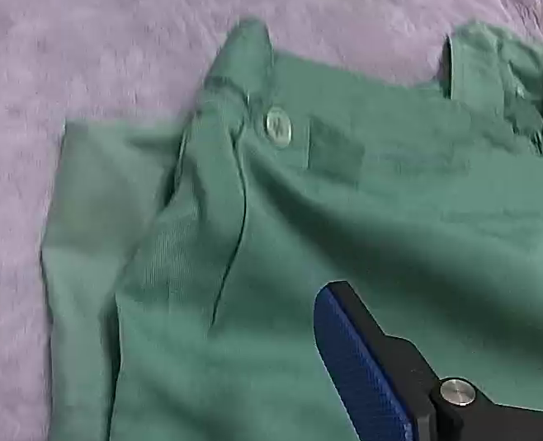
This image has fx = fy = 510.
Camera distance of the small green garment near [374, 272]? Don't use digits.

Twenty-one centimetres

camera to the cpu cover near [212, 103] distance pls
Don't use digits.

Not in frame

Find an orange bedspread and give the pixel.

No orange bedspread in this image

